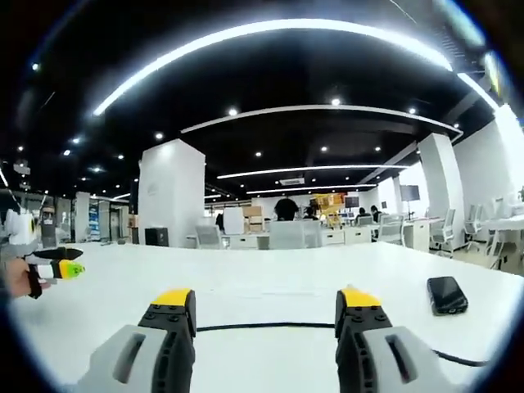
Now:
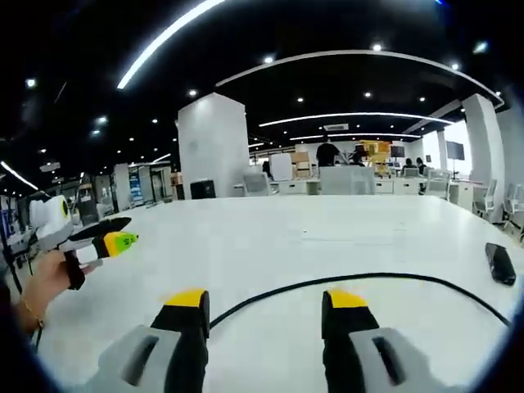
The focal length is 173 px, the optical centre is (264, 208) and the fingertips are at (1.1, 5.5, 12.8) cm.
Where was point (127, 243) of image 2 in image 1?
[76, 272]
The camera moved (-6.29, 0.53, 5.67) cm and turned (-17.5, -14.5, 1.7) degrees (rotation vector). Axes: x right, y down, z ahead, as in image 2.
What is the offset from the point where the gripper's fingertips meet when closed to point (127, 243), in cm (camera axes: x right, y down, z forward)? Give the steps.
In image 1: (76, 272)
Lens distortion: too large to triangulate
Estimated depth ≈ 16.4 cm
Right of the camera ≈ -17.3 cm
Down from the camera ≈ 4.4 cm
Offset = (right, down, depth) − fingertips = (-17.3, 4.4, 16.4) − (1.1, 5.5, 12.8) = (-18.4, -1.1, 3.6) cm
Would closing now pinch that exact spot? no
